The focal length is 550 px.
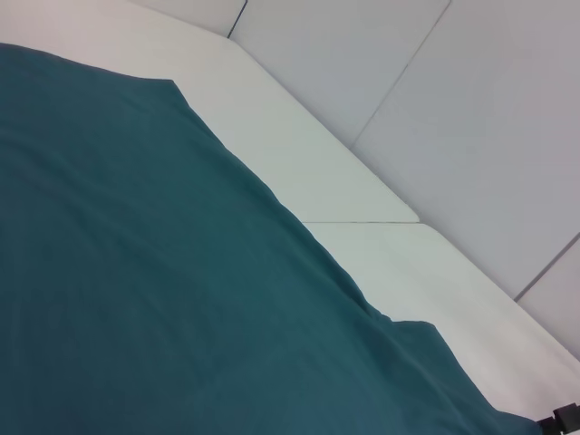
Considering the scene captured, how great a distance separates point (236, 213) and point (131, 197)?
0.118 metres

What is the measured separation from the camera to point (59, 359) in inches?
12.45

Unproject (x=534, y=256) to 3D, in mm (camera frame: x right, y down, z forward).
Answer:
(365, 52, 813)

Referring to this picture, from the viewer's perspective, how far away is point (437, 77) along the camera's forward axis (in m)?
0.895

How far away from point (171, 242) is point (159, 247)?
1.7 cm

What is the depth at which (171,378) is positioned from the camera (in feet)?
1.147

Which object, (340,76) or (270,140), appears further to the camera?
(340,76)

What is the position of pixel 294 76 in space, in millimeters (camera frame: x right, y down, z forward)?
(20, -284, 1082)

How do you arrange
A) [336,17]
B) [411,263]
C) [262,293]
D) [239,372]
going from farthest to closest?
[336,17], [411,263], [262,293], [239,372]

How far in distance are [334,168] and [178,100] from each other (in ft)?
0.925

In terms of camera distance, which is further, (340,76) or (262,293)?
(340,76)

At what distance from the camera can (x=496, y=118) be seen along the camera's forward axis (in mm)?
840

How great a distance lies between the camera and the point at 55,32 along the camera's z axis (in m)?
0.687

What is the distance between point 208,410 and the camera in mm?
346

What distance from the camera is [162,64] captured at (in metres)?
0.809

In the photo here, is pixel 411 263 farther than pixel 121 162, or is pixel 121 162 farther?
pixel 411 263

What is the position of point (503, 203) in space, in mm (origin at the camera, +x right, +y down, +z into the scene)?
(332, -27, 840)

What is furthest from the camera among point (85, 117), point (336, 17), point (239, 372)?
point (336, 17)

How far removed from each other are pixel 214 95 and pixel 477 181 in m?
0.426

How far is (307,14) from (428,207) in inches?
17.13

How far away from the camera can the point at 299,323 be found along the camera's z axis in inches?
18.52

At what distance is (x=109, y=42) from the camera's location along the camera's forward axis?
2.499 feet

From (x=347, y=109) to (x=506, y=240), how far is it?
1.193 feet
